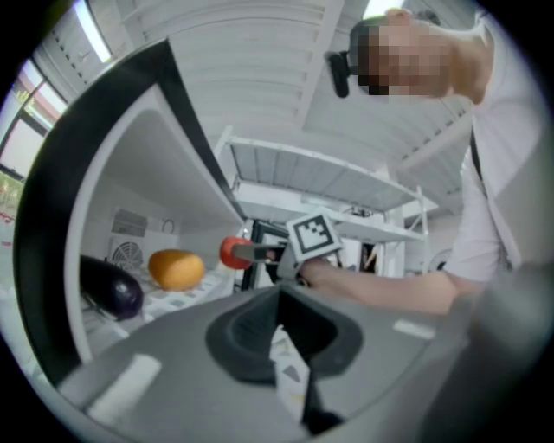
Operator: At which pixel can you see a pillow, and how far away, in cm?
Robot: I don't see a pillow.
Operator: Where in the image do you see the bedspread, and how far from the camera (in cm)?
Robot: I don't see the bedspread anywhere in the frame.
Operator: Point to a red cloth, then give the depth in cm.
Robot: I can't see the red cloth here.
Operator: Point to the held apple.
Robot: (227, 253)
